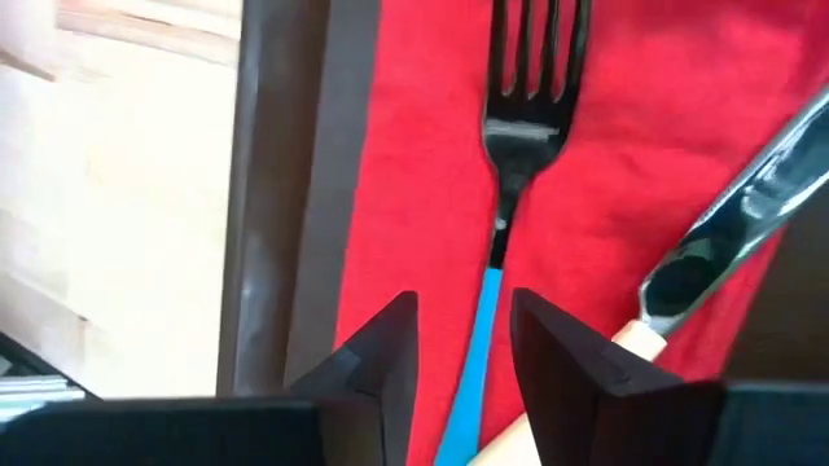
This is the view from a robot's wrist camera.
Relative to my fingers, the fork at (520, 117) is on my right.
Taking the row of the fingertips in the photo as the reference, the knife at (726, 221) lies above it.
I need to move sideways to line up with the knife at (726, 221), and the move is 7.0 cm right.
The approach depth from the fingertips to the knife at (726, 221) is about 0.9 cm.
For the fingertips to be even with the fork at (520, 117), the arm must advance 3.1 cm.
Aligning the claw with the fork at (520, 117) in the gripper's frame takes 1.8 cm right and 4.4 cm up.
